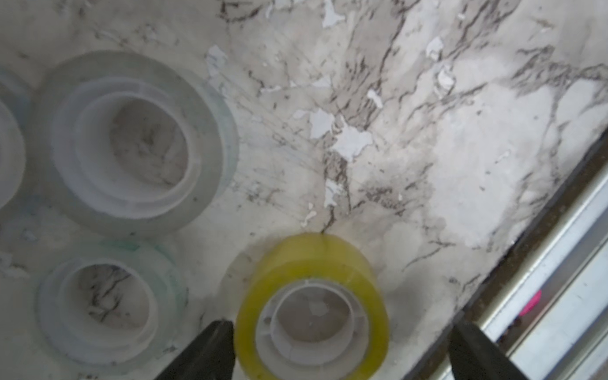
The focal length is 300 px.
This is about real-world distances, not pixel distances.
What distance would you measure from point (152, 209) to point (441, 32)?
100 millimetres

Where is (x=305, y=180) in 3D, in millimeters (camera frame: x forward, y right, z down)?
(102, 1, -3)

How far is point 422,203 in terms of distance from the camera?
10.3 cm

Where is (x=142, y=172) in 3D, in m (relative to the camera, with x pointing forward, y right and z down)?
(0.102, -0.050, -0.006)

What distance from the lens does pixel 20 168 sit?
0.310 feet

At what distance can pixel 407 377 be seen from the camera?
12.0 cm

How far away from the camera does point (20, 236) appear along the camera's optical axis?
10.8 centimetres

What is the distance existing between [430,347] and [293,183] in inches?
3.22

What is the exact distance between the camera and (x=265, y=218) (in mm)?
105

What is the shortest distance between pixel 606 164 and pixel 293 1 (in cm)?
12.3

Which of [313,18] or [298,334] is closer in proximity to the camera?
[313,18]

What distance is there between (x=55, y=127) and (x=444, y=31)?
0.113 m

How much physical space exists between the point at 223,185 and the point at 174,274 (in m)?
0.036

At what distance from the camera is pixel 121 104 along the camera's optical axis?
0.091 meters

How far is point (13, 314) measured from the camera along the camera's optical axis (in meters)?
0.115

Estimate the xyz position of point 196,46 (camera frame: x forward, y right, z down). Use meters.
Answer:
(0.092, -0.032, -0.041)

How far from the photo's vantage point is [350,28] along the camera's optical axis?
89 mm

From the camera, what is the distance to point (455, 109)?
0.094 m

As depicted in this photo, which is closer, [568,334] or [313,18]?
[313,18]

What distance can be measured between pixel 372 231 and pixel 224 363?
0.199ft
